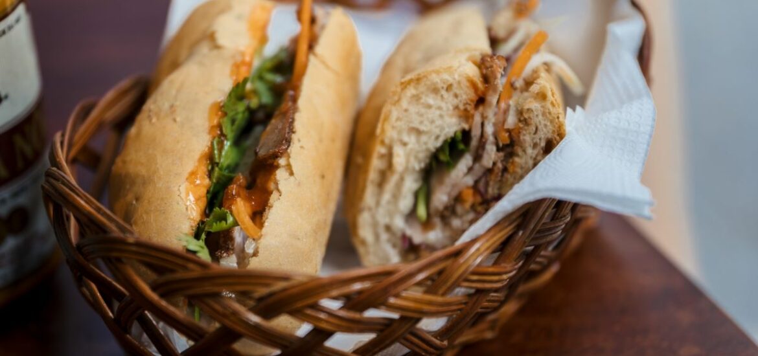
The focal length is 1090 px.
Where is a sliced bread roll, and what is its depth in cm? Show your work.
Position in the image: (444, 139)
Opposite edges: (364, 262), (495, 55)
Span in the image = √((495 - 364)² + (262 - 55)²) = 245 px
Physical span ≈ 10.0 cm
Distance from the camera = focal length × physical span / span in the image = 1090 × 10.0 / 245 = 44.5 cm
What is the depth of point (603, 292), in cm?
48.2
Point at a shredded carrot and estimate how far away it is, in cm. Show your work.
Position in the image: (513, 76)
Opposite edges: (498, 140), (540, 31)
Span in the image = √((540 - 498)² + (140 - 31)²) = 117 px
Physical span ≈ 4.7 cm
Distance from the camera = focal length × physical span / span in the image = 1090 × 4.7 / 117 = 43.8 cm
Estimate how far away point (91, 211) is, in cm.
36.8
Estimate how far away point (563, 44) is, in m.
0.49
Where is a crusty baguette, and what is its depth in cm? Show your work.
Position in the image: (315, 154)
Opposite edges: (287, 270), (346, 15)
Span in the image = √((346 - 287)² + (270 - 15)²) = 262 px
Physical span ≈ 10.6 cm
Distance from the camera = focal length × physical span / span in the image = 1090 × 10.6 / 262 = 44.1 cm
